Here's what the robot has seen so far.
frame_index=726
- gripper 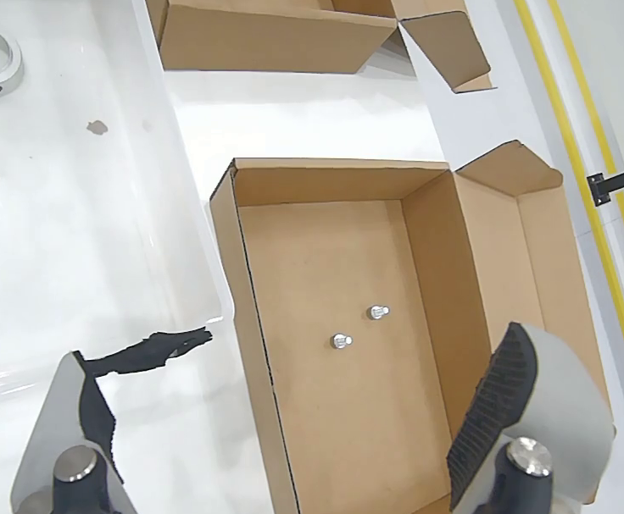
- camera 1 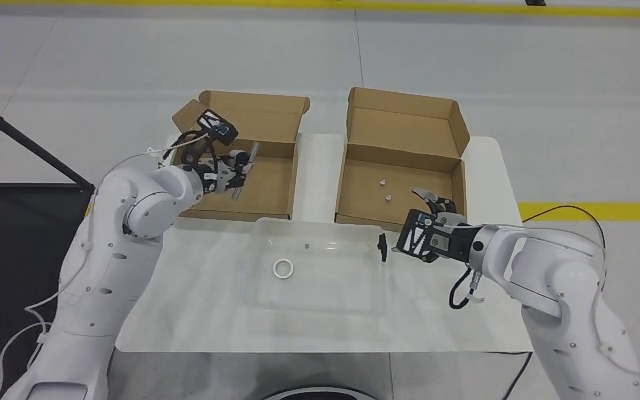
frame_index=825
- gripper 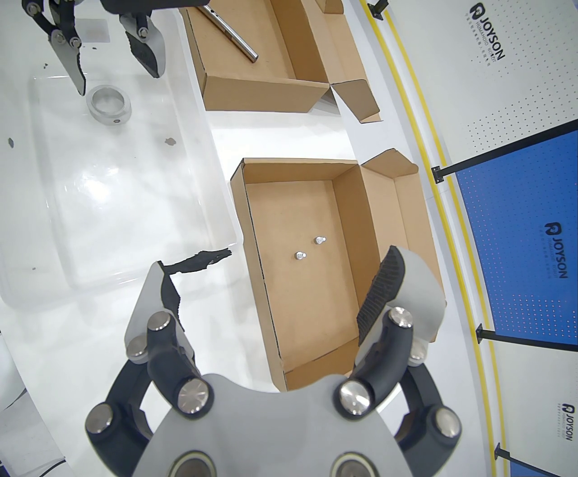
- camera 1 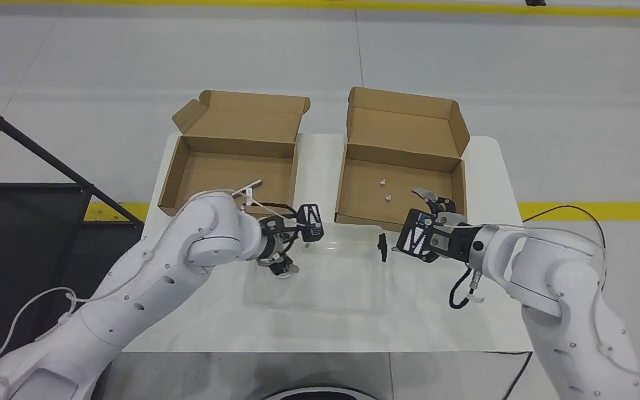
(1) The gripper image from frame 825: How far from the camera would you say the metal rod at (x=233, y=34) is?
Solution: Roughly 35.2 centimeters from the viewpoint.
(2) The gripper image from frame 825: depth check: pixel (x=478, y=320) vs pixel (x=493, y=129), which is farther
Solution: Pixel (x=478, y=320) is more distant.
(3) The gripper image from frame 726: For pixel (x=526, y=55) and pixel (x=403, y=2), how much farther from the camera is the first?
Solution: 137.3 centimeters farther.
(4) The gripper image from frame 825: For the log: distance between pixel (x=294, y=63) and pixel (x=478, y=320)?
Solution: It comes to 263.4 centimeters.
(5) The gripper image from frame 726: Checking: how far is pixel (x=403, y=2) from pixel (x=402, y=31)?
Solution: roughly 3.4 centimeters
